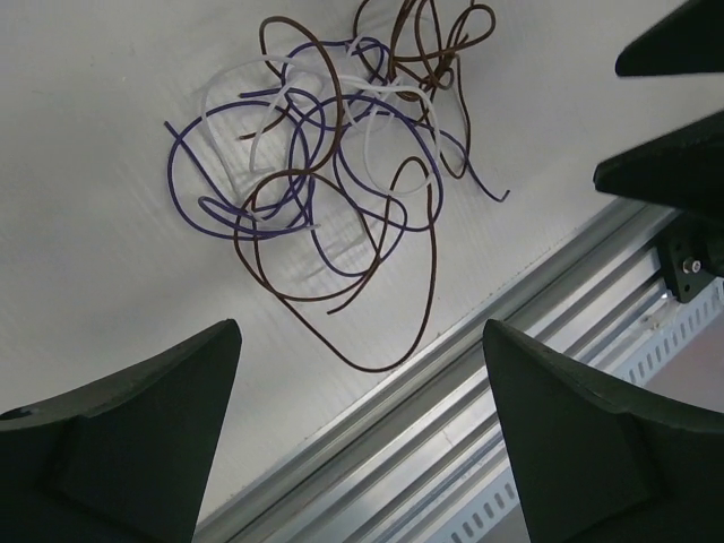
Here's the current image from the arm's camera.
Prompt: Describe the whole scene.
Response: A loose tangle of brown, purple and white cables lies on a pale, flat surface. A grooved metal rail runs diagonally along the edge of the surface, with a slotted strip beside it. Dark, pointed gripper parts reach in from the bottom and right edges of the photo.

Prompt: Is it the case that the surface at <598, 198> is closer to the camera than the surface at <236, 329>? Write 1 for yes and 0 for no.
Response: 0

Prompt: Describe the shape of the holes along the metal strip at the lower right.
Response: Elongated, rounded slots

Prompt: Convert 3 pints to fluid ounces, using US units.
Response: Three US pints equal 48 US fluid ounces.

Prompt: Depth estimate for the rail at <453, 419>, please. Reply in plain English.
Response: I'd estimate 297mm.

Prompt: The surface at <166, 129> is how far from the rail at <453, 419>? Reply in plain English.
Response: About 243mm.

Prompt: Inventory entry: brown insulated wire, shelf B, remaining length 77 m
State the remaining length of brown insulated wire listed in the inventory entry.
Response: 77 m

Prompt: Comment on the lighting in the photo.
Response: The lighting is soft and rather dim, with only faint shadows on the surface.

